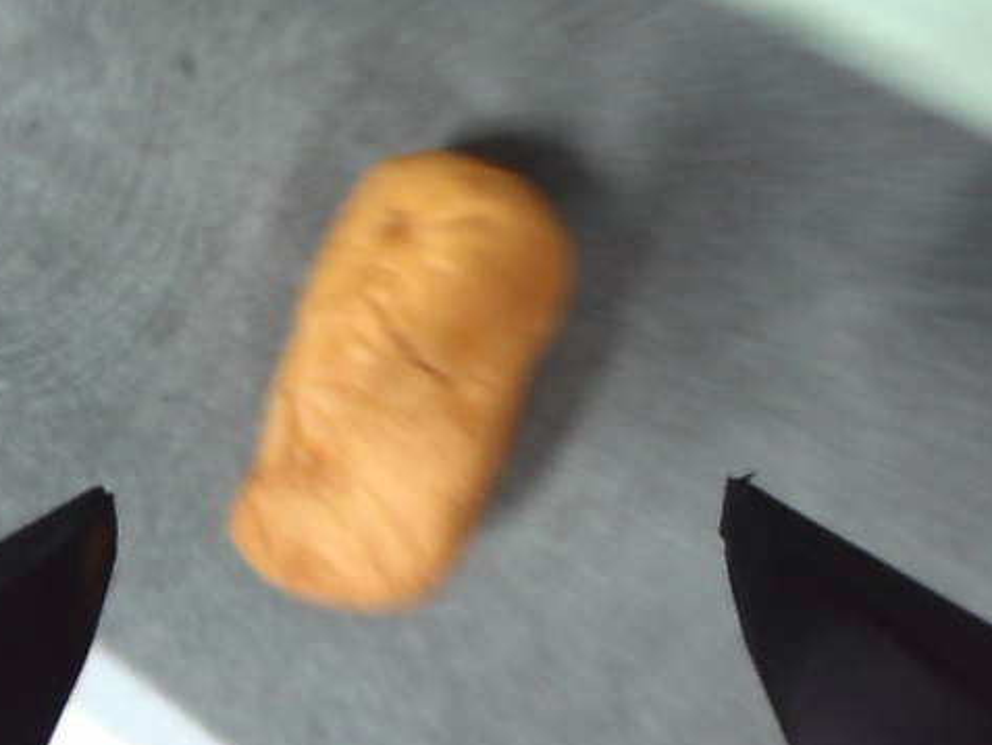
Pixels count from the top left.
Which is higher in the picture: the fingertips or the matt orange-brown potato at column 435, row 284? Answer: The matt orange-brown potato at column 435, row 284.
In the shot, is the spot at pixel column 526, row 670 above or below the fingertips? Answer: Below.
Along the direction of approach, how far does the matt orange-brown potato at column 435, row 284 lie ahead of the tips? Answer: Around 51 millimetres.
